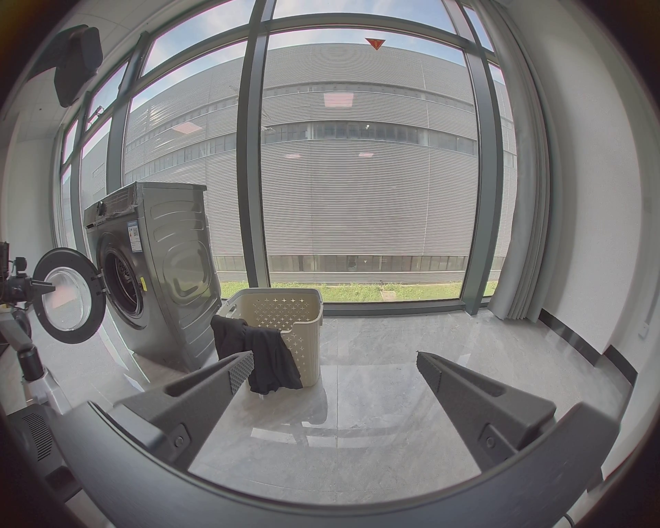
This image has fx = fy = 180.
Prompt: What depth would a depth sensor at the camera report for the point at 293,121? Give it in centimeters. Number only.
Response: 83.7

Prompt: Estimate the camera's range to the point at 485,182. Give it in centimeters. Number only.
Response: 86.4

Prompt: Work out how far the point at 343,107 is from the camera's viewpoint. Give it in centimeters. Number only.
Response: 80.8

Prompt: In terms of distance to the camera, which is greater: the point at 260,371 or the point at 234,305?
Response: point at 234,305

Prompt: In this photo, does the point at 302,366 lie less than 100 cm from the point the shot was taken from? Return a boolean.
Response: true

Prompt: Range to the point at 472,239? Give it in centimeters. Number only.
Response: 104.2

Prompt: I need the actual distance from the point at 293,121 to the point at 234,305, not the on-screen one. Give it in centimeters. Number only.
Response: 101.7

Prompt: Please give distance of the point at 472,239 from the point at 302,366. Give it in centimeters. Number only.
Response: 131.3

